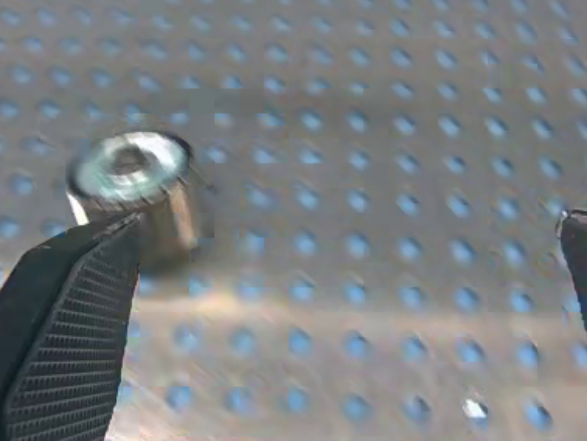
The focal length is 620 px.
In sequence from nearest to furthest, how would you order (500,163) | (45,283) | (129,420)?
1. (45,283)
2. (129,420)
3. (500,163)

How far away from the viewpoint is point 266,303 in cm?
20.7

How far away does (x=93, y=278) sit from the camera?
0.267ft

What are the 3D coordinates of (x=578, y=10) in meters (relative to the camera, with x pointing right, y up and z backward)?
(0.130, 0.096, -0.273)

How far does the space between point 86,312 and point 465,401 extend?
145 millimetres

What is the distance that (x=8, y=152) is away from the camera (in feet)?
0.780

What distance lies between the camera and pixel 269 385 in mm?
194

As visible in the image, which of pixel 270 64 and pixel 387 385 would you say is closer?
pixel 387 385

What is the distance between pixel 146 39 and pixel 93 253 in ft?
0.678

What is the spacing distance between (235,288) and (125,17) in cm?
14.3

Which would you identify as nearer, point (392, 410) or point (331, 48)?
point (392, 410)

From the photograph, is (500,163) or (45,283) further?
(500,163)

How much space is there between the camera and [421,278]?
213 mm

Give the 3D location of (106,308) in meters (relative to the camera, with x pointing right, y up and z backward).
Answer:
(-0.026, -0.012, -0.086)

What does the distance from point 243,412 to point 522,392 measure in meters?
0.086

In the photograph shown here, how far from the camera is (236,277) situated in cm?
21.2

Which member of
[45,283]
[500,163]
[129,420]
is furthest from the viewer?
[500,163]

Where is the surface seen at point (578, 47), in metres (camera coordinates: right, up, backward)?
(0.124, 0.075, -0.262)

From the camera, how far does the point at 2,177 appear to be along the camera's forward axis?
23.2 centimetres

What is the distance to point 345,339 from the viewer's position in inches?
7.96

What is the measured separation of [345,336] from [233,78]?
0.390 feet

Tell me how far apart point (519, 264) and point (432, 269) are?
3.0 centimetres

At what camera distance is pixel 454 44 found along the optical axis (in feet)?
0.866
